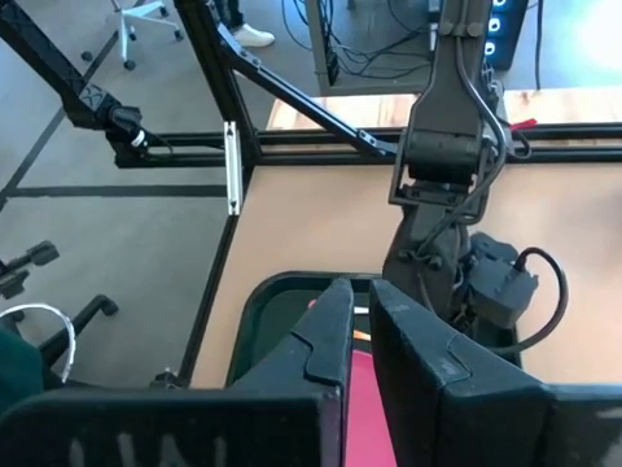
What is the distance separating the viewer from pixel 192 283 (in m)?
1.808

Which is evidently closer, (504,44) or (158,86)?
(504,44)

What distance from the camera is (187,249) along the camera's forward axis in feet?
6.319

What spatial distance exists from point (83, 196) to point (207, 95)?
0.965 m

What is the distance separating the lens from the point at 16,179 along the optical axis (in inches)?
96.35

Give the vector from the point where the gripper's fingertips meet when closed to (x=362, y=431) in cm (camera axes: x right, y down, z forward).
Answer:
(4.4, 21.0, 37.6)

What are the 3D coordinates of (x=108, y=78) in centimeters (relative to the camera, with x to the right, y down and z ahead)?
(-143.8, -109.9, 303.8)

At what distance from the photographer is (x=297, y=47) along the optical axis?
2618mm

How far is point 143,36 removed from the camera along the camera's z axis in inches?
130.79

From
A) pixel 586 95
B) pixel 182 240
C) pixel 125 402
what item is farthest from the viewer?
pixel 182 240

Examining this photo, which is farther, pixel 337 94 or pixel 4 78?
pixel 4 78

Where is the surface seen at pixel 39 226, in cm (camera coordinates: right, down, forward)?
(-137.3, -3.6, 218.8)

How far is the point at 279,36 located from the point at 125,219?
1.527 metres

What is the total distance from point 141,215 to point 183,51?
1.587 metres

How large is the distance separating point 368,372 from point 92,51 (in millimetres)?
3582

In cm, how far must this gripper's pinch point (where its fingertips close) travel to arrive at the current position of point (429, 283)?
24.7

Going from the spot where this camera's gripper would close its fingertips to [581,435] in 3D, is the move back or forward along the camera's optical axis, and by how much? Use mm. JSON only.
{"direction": "back", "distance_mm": 74}

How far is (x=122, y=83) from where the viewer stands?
116.36 inches

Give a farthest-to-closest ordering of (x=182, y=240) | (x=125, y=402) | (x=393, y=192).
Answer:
(x=182, y=240)
(x=393, y=192)
(x=125, y=402)

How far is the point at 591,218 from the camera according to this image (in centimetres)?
61.7

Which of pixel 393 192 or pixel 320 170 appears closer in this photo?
pixel 393 192

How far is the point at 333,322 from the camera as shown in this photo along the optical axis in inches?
3.12

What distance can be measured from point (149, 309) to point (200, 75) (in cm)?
174.2

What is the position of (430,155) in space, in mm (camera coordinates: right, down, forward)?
(104, -68, 361)

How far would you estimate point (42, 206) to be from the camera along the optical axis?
227.4 cm

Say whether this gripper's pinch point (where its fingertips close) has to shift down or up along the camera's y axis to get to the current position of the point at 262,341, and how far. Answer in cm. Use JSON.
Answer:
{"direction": "down", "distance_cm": 13.2}

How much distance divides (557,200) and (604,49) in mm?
2116
